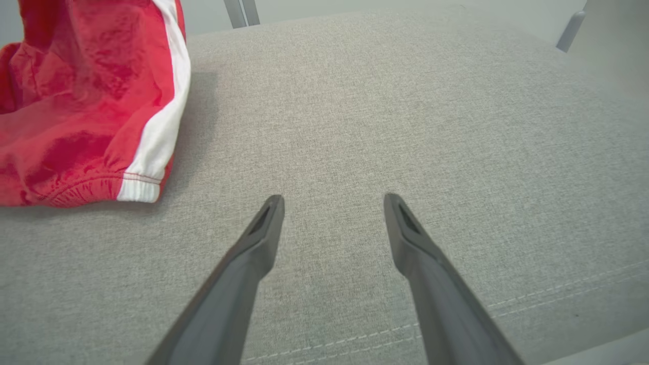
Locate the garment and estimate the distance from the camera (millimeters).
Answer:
(85, 101), 196 millimeters

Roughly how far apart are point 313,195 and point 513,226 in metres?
0.135

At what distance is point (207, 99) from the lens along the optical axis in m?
0.246

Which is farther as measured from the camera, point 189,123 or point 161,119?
point 189,123

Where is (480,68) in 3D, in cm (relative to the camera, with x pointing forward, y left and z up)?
(25.9, -16.6, 12.0)

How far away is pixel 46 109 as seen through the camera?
0.191 meters

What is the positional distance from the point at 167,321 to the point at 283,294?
0.231 feet

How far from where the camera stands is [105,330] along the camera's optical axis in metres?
0.144

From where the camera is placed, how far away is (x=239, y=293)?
2.61 inches

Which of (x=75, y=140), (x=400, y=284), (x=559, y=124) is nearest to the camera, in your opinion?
(x=400, y=284)

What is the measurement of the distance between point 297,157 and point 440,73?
17.8cm

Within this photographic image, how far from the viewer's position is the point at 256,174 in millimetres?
189

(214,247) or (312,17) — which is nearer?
(214,247)

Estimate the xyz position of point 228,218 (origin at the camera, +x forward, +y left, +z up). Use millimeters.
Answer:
(172, 65, -26)

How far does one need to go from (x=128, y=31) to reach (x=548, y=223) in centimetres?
35.1

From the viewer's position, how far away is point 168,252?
0.531ft

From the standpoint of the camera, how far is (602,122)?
207 mm

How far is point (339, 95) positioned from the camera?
239 mm
